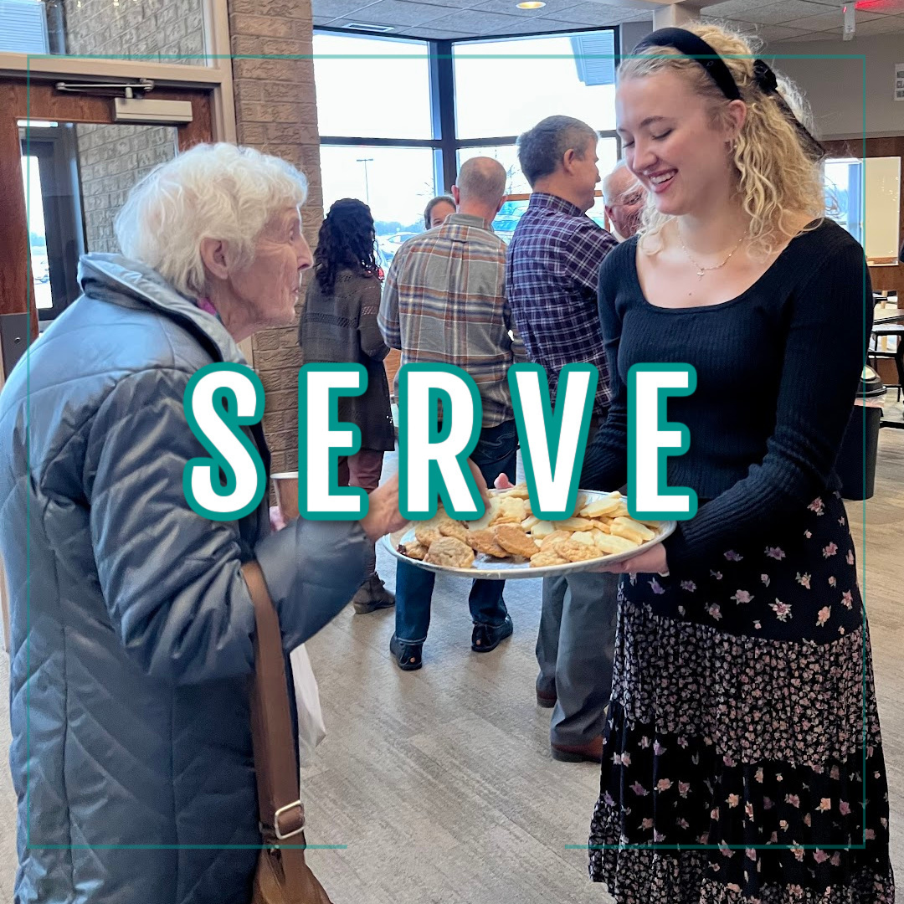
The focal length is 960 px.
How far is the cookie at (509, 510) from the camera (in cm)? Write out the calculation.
Edges: (492, 502), (528, 502)
Real span ≈ 5.9 cm
Apparent span = 528 - 492 = 36 px
Distance = focal length · real span / apparent span = 960 · 5.9 / 36 = 157.3 cm
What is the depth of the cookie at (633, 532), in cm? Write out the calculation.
Edges: (610, 522), (654, 538)
Real span ≈ 6.8 cm
Apparent span = √((654 - 610)² + (538 - 522)²) = 47 px
Distance = focal length · real span / apparent span = 960 · 6.8 / 47 = 138.9 cm
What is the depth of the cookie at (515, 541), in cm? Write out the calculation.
Edges: (498, 524), (530, 557)
Real span ≈ 6.9 cm
Apparent span = √((530 - 498)² + (557 - 524)²) = 46 px
Distance = focal length · real span / apparent span = 960 · 6.9 / 46 = 144.0 cm
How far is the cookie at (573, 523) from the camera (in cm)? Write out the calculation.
Edges: (552, 524), (593, 524)
Real span ≈ 6.3 cm
Apparent span = 593 - 552 = 41 px
Distance = focal length · real span / apparent span = 960 · 6.3 / 41 = 147.5 cm
